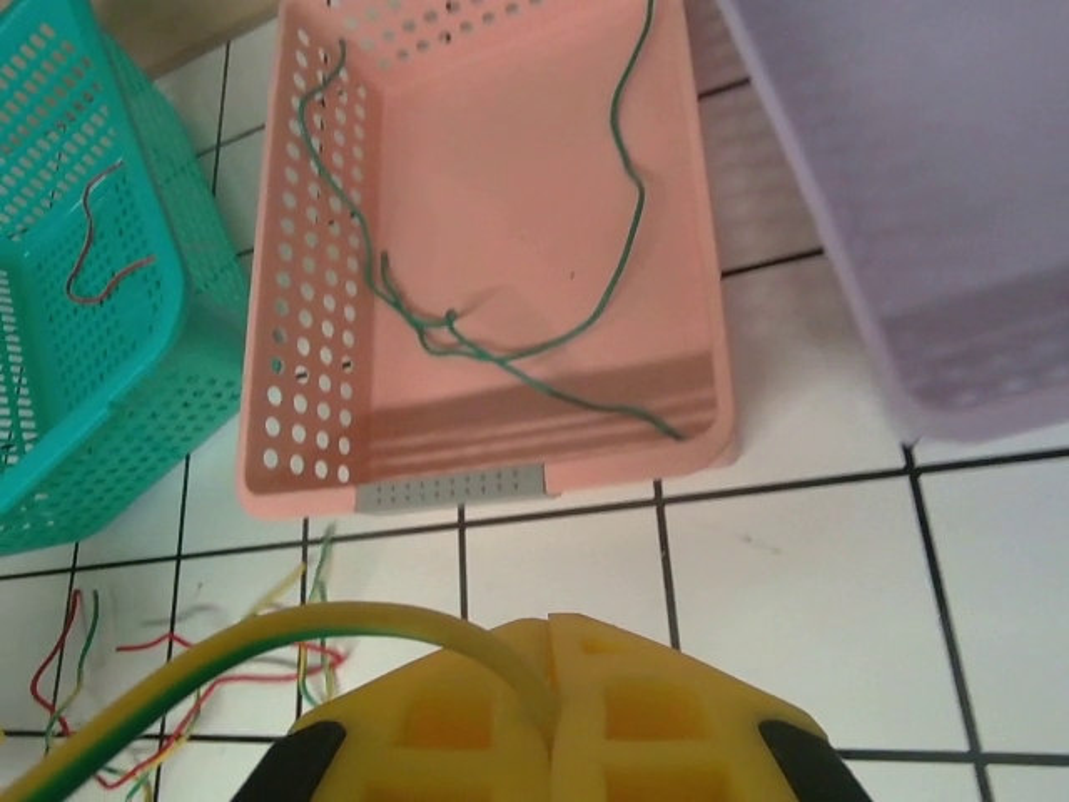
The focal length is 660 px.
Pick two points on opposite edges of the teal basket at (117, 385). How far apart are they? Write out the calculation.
True size ≈ 30.2 cm
Edge pixels: (123, 55), (123, 510)
Apparent size = 510 − 55 = 455 px
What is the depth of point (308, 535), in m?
0.364
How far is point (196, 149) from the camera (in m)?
0.497
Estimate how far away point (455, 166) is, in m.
0.382
